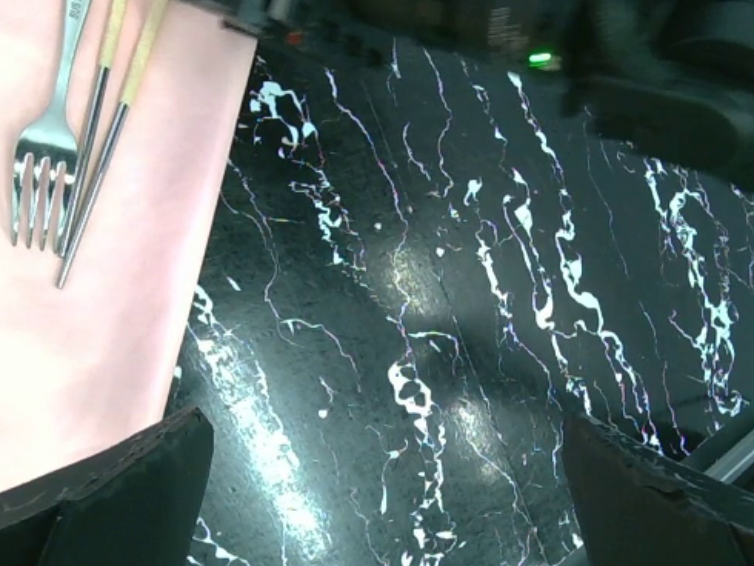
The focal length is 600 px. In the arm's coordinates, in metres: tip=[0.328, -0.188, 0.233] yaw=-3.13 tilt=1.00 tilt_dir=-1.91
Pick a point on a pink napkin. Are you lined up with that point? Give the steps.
Pink napkin: pixel (28, 374)
Spot straight below the gripper: (214, 394)
Gap right in the image ≈ -0.093 m
Gap up in the image ≈ 0.010 m
Image right, in the arm's axes = (cos(yaw), sin(yaw)) = (cos(-3.13), sin(-3.13)) = (-1.000, -0.012)
Image up, in the arm's axes = (-sin(yaw), cos(yaw)) = (0.012, -1.000)
Move = gap right × image right + gap up × image up = -0.093 × (-1.000, -0.012) + 0.010 × (0.012, -1.000) = (0.093, -0.009) m
New position = tip + move = (0.328, -0.188) + (0.093, -0.009) = (0.421, -0.197) m
Distance to move = √(0.093² + (-0.009)²) = 0.093 m
Lined up (within 0.02 m)? 0.093 ≥ 0.02, so no
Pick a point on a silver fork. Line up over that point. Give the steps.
Silver fork: pixel (45, 156)
Spot straight below the gripper: (214, 394)
Gap right in the image ≈ -0.089 m
Gap up in the image ≈ 0.120 m
Image right, in the arm's axes = (cos(yaw), sin(yaw)) = (cos(-3.13), sin(-3.13)) = (-1.000, -0.012)
Image up, in the arm's axes = (-sin(yaw), cos(yaw)) = (0.012, -1.000)
Move = gap right × image right + gap up × image up = -0.089 × (-1.000, -0.012) + 0.120 × (0.012, -1.000) = (0.090, -0.119) m
New position = tip + move = (0.328, -0.188) + (0.090, -0.119) = (0.418, -0.307) m
Distance to move = √(0.090² + (-0.119)²) = 0.149 m
Lined up to begin with (within 0.02 m)? 0.149 ≥ 0.02, so no
